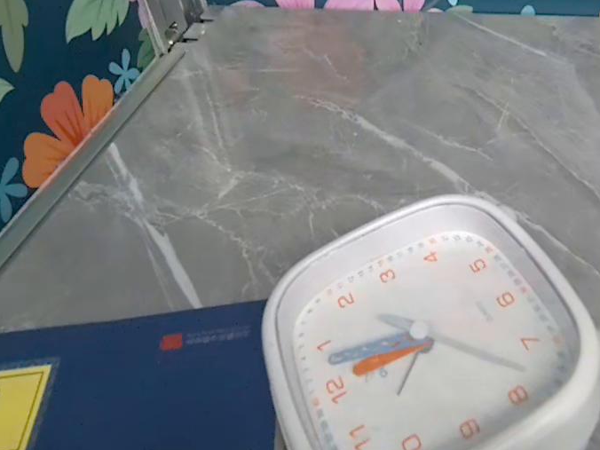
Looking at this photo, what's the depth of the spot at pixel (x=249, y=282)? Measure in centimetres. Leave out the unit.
25.7

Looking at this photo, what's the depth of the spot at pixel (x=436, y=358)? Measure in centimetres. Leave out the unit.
17.3

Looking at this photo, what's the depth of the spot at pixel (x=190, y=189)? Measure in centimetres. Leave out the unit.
31.1

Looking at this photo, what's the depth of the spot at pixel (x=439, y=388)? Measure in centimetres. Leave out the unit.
16.6

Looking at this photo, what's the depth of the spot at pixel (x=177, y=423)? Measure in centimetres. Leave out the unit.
20.2

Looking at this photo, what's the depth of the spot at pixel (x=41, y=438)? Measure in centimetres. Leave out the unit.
21.0

